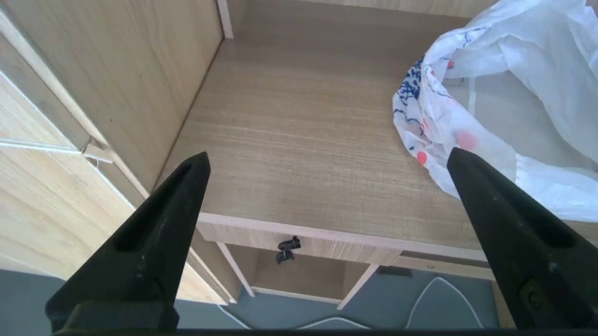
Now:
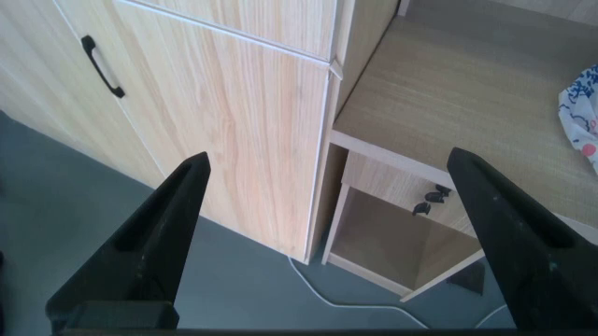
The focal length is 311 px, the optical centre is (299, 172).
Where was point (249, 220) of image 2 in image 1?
hidden
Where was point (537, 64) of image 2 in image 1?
[374, 67]
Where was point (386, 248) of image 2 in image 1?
[308, 264]
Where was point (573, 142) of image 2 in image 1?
[409, 150]
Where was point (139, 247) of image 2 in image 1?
on the gripper
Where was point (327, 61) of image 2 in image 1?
[75, 149]
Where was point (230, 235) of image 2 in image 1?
hidden
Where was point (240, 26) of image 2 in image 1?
out of view
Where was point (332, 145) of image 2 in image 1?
hidden
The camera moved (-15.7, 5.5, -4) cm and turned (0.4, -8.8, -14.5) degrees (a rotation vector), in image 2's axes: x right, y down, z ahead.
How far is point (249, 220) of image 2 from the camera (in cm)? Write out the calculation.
Match in image 1: hidden, so can't triangulate
Depth by eye ≈ 80.7 cm
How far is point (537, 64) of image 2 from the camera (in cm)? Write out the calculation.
Match in image 1: (374, 67)
Lens distortion: small
Corrected for the turn = (374, 67) rotated by (-0.4, 8.8, 14.5) degrees = (452, 93)
Parallax in x = 452 - 537 = -85 px
Pixels from centre = 452 - 299 = 153 px
Depth = (focal length * move right - pixels from centre * move ahead) / parallax = (311 * (-15.7) - 153 * (-4)) / (-85) = (-4882.7 - (-612)) / (-85) = -4270.7 / (-85) = 50.2 cm
